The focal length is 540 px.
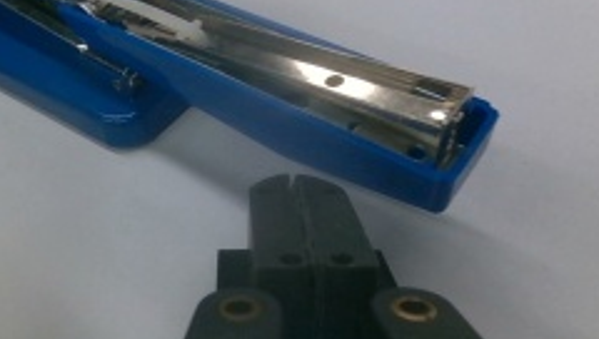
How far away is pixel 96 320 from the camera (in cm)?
12.0

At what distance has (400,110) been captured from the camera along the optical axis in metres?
0.109

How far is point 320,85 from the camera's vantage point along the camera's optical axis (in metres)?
0.117

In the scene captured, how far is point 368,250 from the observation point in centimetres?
7.8

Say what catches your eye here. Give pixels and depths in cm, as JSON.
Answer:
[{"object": "shiny staple channel", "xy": [303, 76], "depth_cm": 11.9}]

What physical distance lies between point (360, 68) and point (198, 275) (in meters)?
0.061

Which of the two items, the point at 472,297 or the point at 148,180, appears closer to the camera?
the point at 472,297

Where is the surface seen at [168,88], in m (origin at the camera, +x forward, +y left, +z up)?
(0.140, 0.035, 0.021)

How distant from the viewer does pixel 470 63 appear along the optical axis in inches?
6.97

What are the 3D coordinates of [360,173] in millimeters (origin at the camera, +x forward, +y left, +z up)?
(117, -13, -1)

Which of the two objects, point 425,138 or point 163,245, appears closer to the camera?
point 425,138

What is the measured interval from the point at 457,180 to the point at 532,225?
0.041 meters

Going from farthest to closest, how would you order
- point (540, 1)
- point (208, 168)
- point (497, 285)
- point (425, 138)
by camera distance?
point (540, 1) → point (208, 168) → point (497, 285) → point (425, 138)

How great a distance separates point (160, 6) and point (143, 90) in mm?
24

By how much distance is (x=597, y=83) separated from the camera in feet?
0.561

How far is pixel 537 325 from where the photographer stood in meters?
0.122

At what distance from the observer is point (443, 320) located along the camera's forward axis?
66mm

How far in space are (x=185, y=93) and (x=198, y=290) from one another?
50 millimetres
